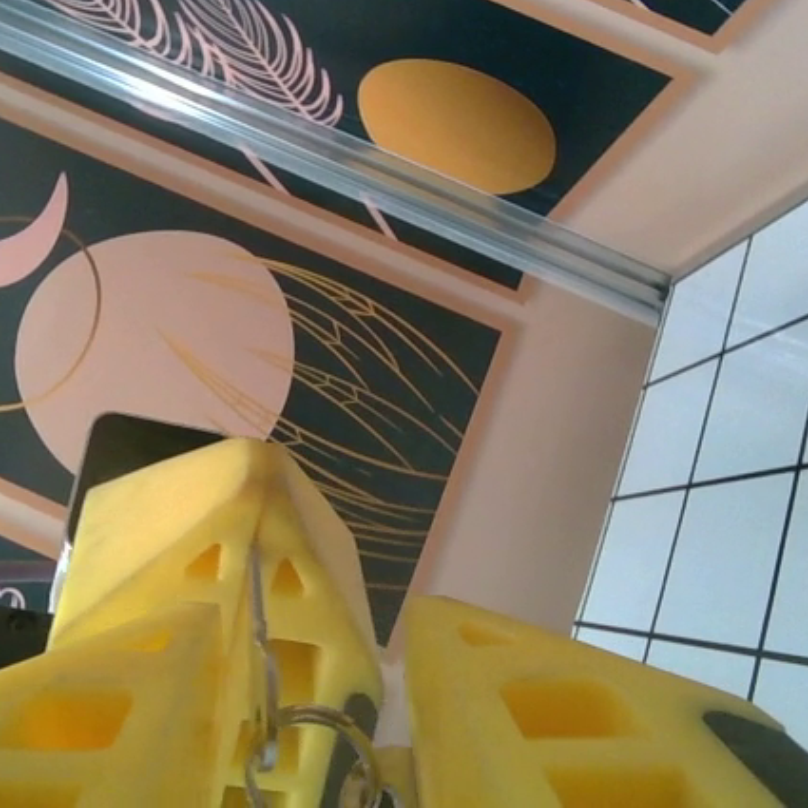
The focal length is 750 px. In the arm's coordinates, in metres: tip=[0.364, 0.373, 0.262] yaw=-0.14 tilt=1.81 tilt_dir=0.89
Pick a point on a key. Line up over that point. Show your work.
Key: at (261, 615)
Spot straight below the gripper: right of the image
Gap right in the image ≈ -0.003 m
Gap up in the image ≈ 0.012 m
Image right, in the arm's axes = (cos(yaw), sin(yaw)) = (cos(-0.14), sin(-0.14)) = (0.990, -0.140)
Image up, in the arm's axes = (-sin(yaw), cos(yaw)) = (0.140, 0.990)
Move = gap right × image right + gap up × image up = -0.003 × (0.990, -0.140) + 0.012 × (0.140, 0.990) = (-0.001, 0.012) m
New position = tip + move = (0.364, 0.373) + (-0.001, 0.012) = (0.363, 0.385) m
Length of the move = √((-0.001)² + 0.012²) = 0.012 m
Lined up already (within 0.02 m)? 0.012 < 0.02, so yes
